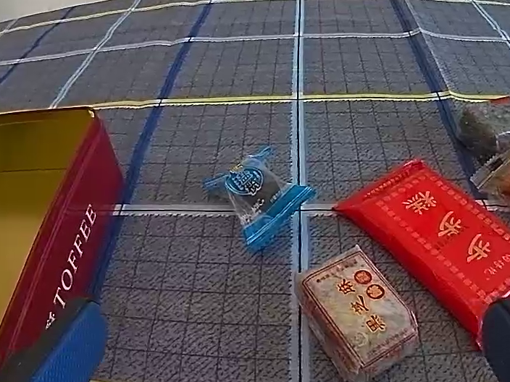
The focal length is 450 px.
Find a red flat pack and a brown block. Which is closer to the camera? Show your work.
Red flat pack: pixel (450, 242), depth ≈ 20.5 cm
Brown block: pixel (360, 325), depth ≈ 16.3 cm
Depths: 16.3 < 20.5
Closer to the camera: brown block
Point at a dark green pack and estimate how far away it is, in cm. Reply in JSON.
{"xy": [505, 119], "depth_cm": 25.4}
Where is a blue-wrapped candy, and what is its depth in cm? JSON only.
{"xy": [258, 194], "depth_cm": 22.7}
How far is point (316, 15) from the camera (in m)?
0.444
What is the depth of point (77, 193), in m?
0.203
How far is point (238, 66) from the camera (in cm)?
36.7
